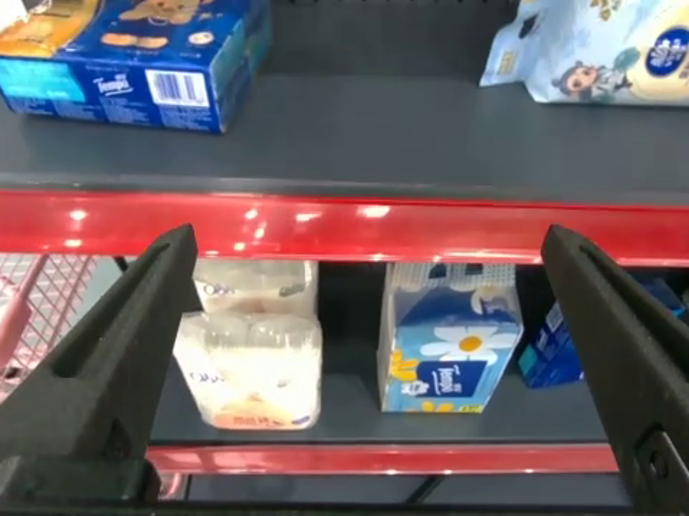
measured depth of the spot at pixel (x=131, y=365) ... 9 cm.
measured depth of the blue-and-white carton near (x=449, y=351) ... 52 cm.
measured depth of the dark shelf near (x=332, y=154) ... 32 cm.
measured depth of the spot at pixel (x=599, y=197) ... 30 cm.
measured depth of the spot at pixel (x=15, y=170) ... 29 cm.
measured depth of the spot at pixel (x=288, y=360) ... 52 cm.
